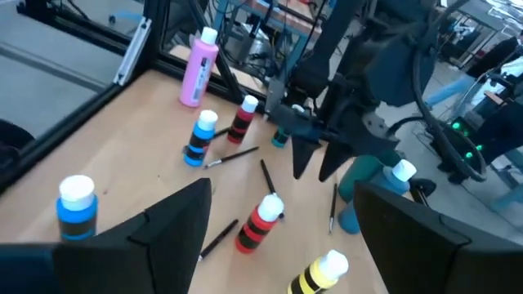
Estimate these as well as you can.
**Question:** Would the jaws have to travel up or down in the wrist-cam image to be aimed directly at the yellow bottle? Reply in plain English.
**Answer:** The gripper should go down.

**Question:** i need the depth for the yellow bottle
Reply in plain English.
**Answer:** Maybe 30.7 centimetres.

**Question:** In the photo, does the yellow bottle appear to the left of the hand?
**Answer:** No

